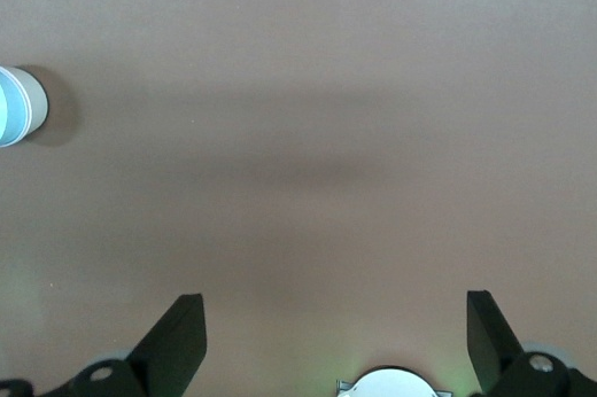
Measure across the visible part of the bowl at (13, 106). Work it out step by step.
Real size ≈ 9.9 cm
Opposite edges: (22, 69), (22, 139)
Size in the image = 139 - 69 = 70 px
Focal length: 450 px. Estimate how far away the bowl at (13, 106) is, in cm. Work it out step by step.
Depth = focal length × real size / size in the image = 450 × 9.9 / 70 = 63.6 cm
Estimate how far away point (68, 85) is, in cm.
65.8
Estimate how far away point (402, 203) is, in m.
0.639
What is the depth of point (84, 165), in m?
0.690
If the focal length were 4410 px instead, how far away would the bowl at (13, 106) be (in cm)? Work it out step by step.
Depth = focal length × real size / size in the image = 4410 × 9.9 / 70 = 623.7 cm
